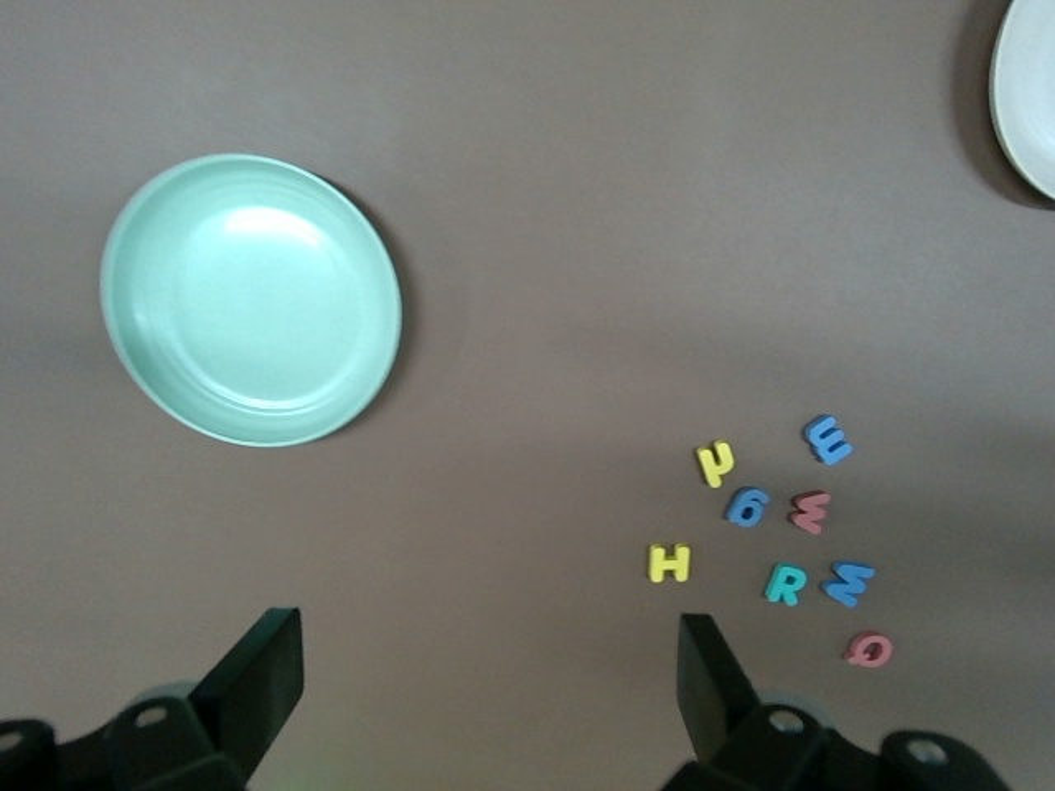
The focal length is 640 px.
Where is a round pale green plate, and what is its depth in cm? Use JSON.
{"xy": [251, 289], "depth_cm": 45.2}
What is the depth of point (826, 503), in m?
0.52
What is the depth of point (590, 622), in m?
0.54
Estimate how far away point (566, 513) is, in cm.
51.1
